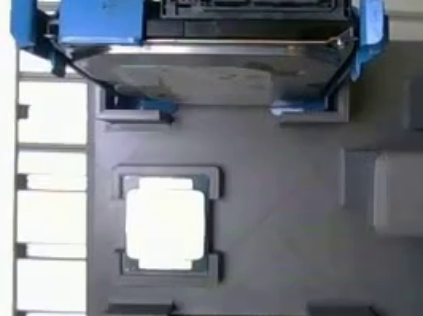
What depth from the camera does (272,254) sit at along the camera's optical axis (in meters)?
0.345

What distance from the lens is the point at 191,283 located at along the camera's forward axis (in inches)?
13.37

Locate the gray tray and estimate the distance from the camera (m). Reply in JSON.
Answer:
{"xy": [266, 151], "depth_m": 0.345}

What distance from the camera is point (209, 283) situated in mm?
339

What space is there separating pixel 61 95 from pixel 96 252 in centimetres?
9.2

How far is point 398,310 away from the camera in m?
0.340

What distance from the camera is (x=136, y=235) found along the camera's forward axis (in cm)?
33.8

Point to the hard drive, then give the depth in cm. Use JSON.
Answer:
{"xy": [210, 65], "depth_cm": 22.3}

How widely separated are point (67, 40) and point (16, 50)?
184 mm

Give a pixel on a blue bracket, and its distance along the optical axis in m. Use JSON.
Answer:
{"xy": [101, 13], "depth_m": 0.198}

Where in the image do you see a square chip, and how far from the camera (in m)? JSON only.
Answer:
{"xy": [171, 227], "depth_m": 0.336}

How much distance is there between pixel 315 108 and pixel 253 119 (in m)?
0.046

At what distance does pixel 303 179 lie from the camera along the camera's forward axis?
13.54 inches

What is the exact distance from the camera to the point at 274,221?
0.345 m

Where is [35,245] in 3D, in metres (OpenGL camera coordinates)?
(-0.102, -0.051, -0.369)

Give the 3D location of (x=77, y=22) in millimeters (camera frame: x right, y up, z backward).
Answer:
(-41, 42, -198)

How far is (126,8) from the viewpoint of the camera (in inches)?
7.78

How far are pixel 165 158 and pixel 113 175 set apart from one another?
0.099 ft

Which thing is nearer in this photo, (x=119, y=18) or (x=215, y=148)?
(x=119, y=18)

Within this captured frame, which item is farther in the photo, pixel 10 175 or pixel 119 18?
pixel 10 175
